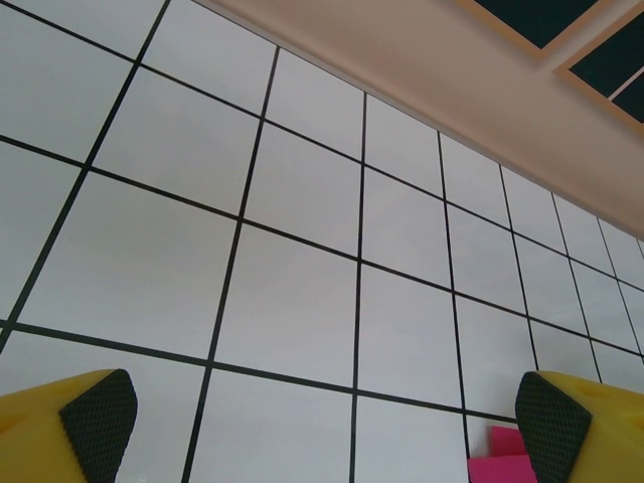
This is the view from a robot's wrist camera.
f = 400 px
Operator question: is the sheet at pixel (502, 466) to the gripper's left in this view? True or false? False
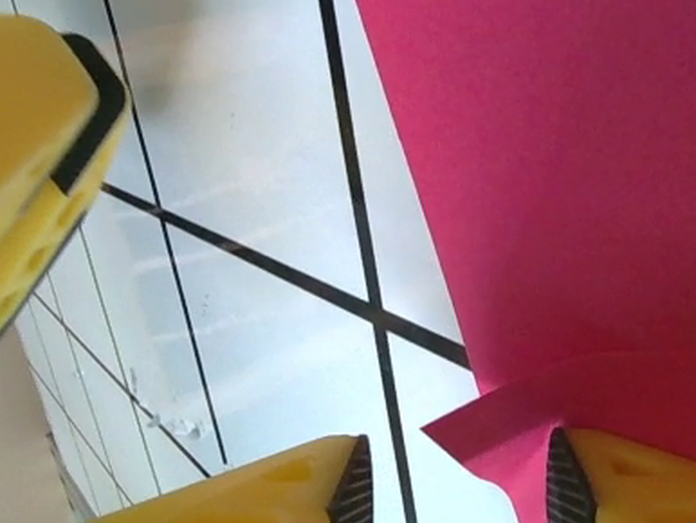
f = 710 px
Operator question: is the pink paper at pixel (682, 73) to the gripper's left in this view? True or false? False
